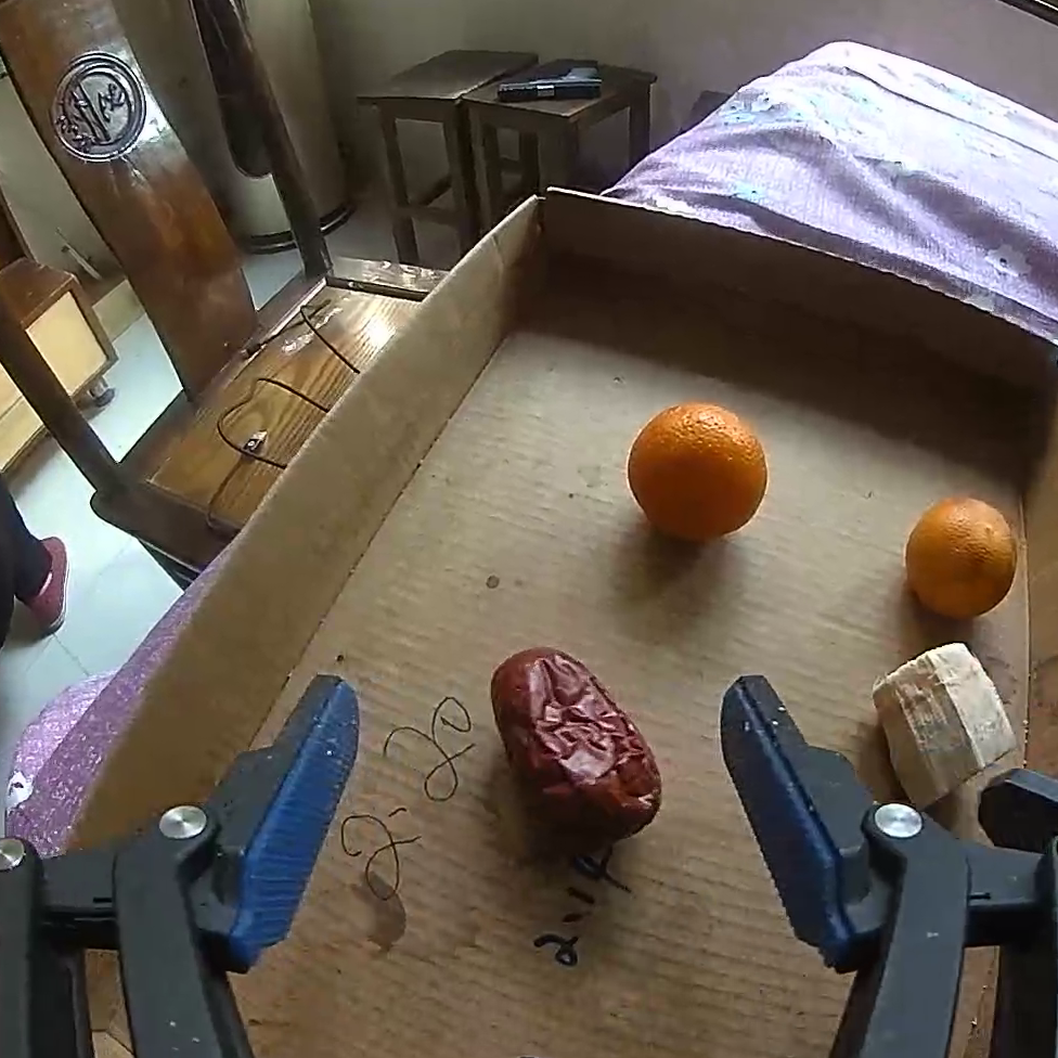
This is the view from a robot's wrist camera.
quick one: does the shallow cardboard box located at (371, 474) move right or left to get to the date?
A) left B) right
B)
If the purple flowered cloth located at (956, 192) were picked up and set down at the shallow cardboard box located at (371, 474), which way would it have moved across the image: left or right?
A) right B) left
B)
quick depth q: does the shallow cardboard box located at (371, 474) need to go farther from the cam or closer to the cam to get to the date?
A) closer B) farther
A)
From where the camera sits, is the shallow cardboard box located at (371, 474) closer or farther than the purple flowered cloth located at (956, 192)?
A) farther B) closer
B)
Which way in the image, up or down, should the robot move the shallow cardboard box located at (371, 474) to put it at the purple flowered cloth located at (956, 192)?
A) up B) down
A)
